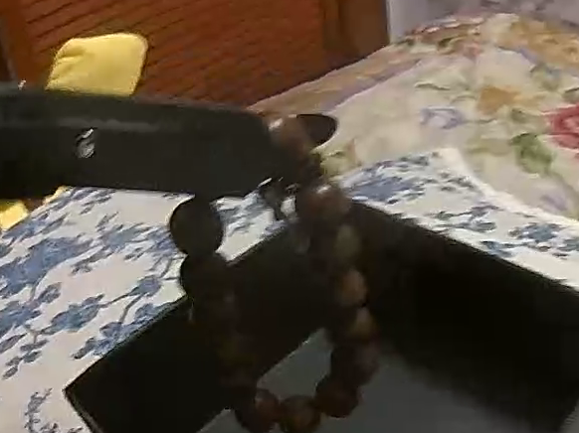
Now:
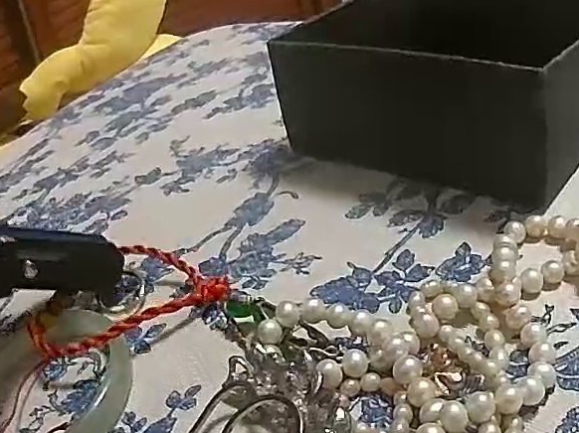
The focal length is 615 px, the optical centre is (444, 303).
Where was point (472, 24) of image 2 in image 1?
[399, 288]
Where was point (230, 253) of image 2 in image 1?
out of view
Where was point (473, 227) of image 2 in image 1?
out of view
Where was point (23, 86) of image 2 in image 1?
out of view
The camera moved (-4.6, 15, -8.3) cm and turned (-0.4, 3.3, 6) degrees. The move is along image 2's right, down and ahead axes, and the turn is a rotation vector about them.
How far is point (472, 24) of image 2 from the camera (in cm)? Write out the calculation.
Same point in image 1: (399, 288)
Lens distortion: too large to triangulate
Depth ~ 31.5 cm
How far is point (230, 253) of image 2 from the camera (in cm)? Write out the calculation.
Same point in image 1: out of view, so can't triangulate
Depth ~ 22.4 cm
